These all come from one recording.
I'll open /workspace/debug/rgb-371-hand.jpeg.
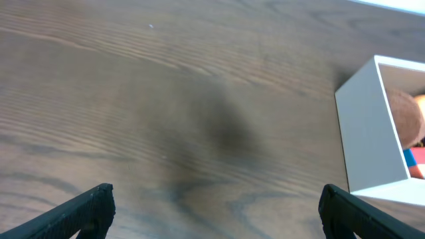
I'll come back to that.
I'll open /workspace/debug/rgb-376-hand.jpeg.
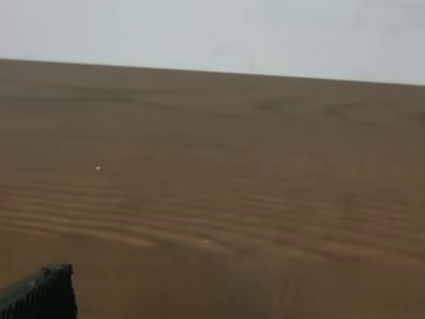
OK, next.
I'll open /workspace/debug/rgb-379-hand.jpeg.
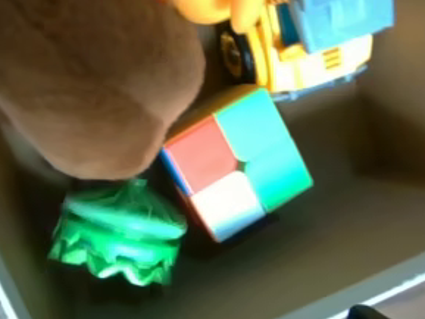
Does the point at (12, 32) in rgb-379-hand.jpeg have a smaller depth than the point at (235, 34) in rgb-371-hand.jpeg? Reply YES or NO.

YES

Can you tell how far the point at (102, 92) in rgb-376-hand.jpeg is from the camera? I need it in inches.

22.4

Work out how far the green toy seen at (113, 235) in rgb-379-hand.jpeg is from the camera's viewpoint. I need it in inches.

7.5

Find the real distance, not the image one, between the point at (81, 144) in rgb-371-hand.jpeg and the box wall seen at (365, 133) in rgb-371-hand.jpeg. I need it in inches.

16.3

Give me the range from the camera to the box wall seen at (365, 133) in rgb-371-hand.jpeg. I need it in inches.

12.1

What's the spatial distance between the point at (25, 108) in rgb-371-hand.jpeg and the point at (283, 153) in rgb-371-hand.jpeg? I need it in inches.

16.2

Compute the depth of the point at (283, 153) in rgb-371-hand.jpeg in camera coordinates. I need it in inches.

13.5

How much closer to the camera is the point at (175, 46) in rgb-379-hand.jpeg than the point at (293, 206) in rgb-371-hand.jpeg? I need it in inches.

5.6

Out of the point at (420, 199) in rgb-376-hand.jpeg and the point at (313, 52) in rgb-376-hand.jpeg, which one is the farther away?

point at (313, 52) in rgb-376-hand.jpeg

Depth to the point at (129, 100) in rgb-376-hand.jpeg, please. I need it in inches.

21.5

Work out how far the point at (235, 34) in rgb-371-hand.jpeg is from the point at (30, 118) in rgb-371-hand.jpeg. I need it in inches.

15.5

